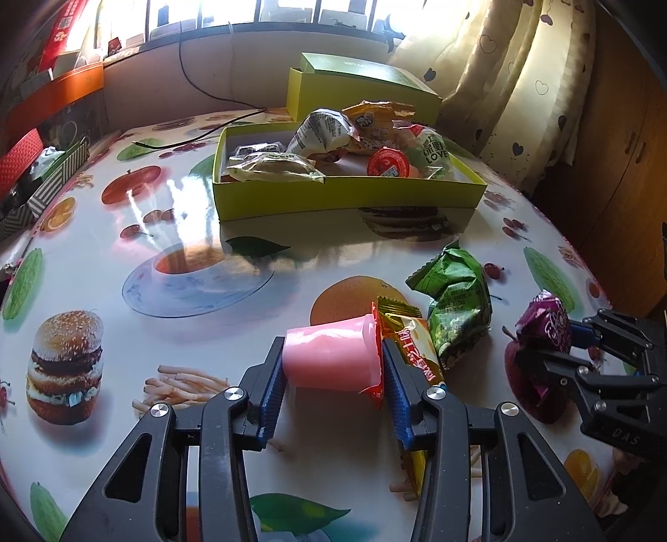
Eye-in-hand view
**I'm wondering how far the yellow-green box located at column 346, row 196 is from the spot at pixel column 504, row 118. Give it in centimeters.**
82.3 cm

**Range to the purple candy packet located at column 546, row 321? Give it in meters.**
0.109 m

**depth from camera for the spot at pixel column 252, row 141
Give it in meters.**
0.263 m

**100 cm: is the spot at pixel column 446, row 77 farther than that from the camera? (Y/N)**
N

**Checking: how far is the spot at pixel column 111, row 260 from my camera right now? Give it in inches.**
5.8 in

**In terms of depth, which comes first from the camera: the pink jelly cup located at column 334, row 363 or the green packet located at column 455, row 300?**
The pink jelly cup

